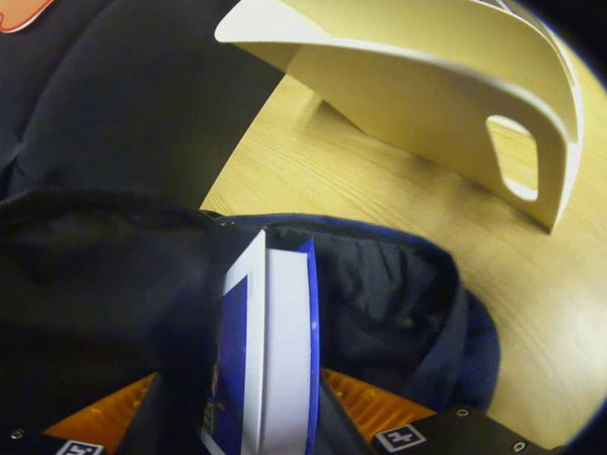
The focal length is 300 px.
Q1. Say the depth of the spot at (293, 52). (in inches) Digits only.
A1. 5.8

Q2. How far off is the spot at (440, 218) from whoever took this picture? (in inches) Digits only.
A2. 8.1

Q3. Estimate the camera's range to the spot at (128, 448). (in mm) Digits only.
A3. 53

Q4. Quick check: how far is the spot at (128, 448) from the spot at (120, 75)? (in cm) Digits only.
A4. 35.9

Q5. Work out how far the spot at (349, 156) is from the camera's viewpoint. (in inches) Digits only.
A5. 11.0

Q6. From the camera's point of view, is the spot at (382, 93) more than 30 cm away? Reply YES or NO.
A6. NO

